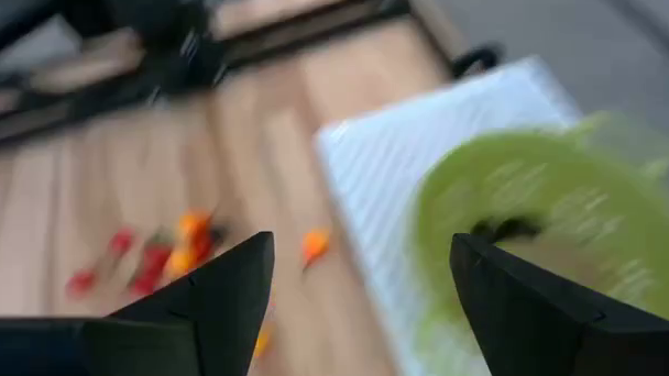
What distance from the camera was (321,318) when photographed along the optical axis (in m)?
0.392

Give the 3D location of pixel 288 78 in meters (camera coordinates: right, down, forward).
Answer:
(-0.070, -0.167, 0.544)

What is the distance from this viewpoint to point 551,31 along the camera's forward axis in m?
1.603

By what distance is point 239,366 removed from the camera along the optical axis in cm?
8.1

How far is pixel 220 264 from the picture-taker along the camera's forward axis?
0.081 metres

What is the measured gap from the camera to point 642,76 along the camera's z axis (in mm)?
1452

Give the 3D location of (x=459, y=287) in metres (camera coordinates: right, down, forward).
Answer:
(0.035, 0.028, 0.101)

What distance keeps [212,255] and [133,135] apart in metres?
0.241

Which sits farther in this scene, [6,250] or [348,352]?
[6,250]

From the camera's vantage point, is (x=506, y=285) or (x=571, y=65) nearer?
(x=506, y=285)

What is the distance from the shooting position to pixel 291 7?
23.72 inches

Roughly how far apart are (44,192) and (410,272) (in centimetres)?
52.5

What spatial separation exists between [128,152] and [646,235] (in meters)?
0.577

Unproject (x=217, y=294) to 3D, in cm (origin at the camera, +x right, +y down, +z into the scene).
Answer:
(-2.2, 2.0, 6.7)

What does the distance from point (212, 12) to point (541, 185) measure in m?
0.591

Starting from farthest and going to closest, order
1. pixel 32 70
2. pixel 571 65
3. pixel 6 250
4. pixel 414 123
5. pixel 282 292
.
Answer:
pixel 571 65 → pixel 32 70 → pixel 6 250 → pixel 282 292 → pixel 414 123

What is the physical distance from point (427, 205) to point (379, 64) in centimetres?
36.6

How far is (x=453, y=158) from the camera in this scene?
0.763ft

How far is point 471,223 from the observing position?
0.262 metres

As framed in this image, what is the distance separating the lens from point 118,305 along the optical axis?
0.419 meters

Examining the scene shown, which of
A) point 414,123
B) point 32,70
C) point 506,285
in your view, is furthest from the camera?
point 32,70

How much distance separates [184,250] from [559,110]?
0.415 metres
